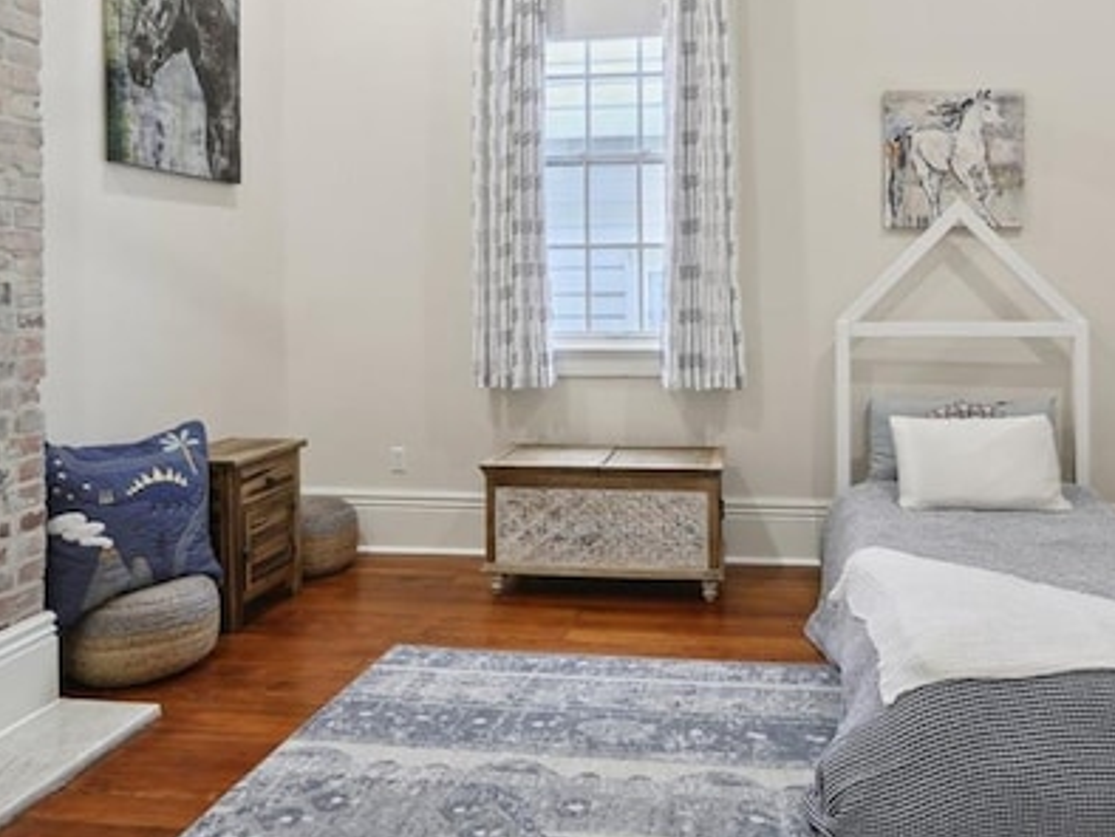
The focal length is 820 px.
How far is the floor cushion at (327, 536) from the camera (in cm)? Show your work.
Endpoints: (329, 494), (329, 575)
Real span ≈ 35.4 cm
Span in pixels = 575 - 494 = 81 px
Depth = focal length · real span / span in pixels = 820 · 35.4 / 81 = 358.4 cm
